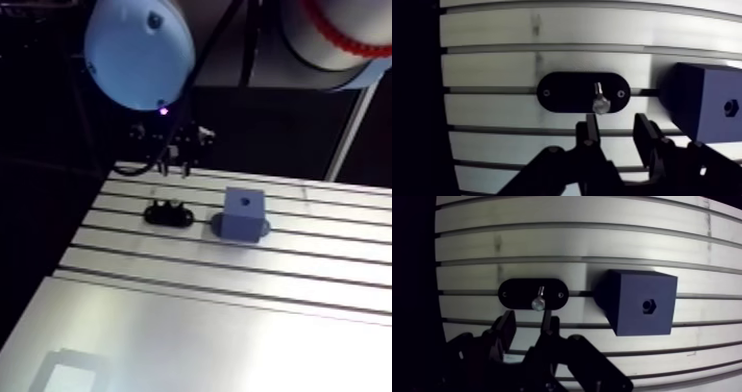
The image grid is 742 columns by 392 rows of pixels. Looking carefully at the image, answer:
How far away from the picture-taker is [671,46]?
278mm

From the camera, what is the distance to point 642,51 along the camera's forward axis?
0.290m

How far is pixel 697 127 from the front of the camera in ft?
0.743

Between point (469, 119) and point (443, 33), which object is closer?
point (443, 33)

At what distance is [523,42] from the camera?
283mm

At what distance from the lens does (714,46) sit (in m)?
0.274

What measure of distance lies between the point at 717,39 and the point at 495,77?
0.898 feet

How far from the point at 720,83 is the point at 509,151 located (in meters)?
0.253

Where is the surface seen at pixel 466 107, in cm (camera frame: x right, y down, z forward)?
(-12.5, 1.1, 30.4)

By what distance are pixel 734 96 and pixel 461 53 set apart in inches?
12.06

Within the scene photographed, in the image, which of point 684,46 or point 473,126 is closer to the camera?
point 684,46

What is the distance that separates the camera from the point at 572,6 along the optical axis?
0.914 feet

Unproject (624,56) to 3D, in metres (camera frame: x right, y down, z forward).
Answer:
(0.065, -0.047, 0.284)

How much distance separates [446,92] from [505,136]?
0.096 m

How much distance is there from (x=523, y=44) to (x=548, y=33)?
0.106ft

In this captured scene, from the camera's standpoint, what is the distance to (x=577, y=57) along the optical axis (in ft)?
0.937

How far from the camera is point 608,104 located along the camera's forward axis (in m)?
0.241

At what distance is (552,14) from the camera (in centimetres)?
27.6

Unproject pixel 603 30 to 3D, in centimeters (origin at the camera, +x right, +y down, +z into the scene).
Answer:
(4.0, -7.5, 27.7)

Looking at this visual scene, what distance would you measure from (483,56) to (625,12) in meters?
0.171
